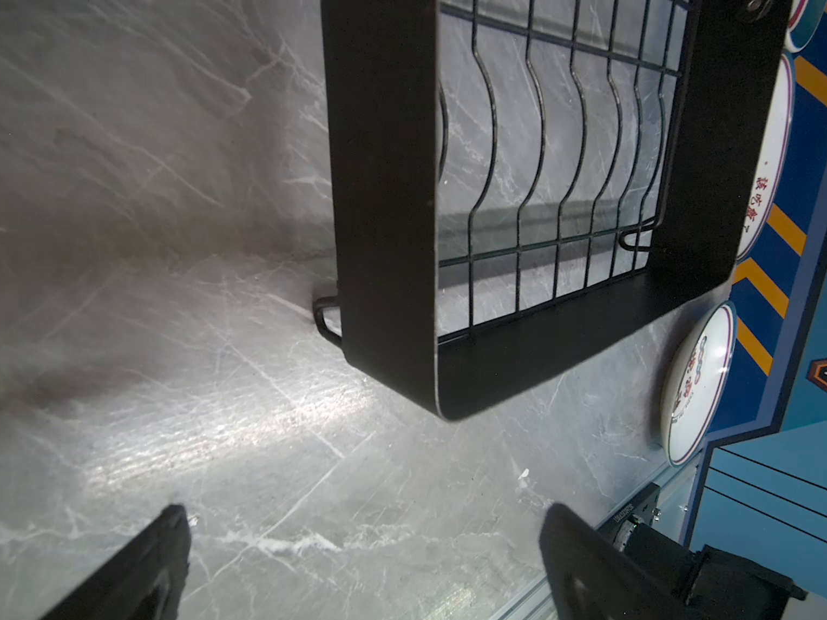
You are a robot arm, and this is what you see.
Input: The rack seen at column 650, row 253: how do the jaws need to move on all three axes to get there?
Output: 220 mm to the right, 3 mm up, 213 mm forward.
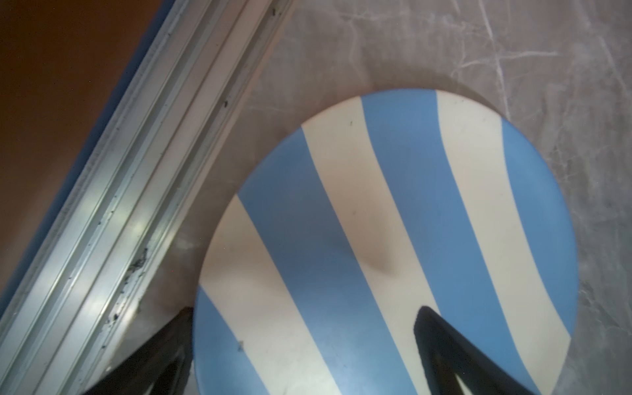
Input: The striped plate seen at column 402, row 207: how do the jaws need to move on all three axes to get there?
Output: 45 mm to the right, 34 mm up, 30 mm forward.
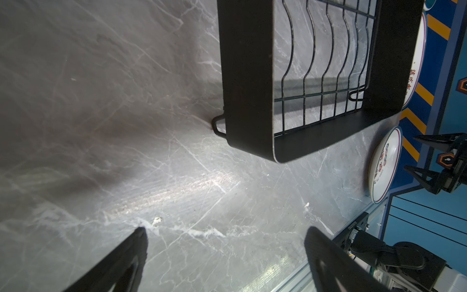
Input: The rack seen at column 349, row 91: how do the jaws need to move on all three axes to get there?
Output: 214 mm to the right, 34 mm up, 233 mm forward.
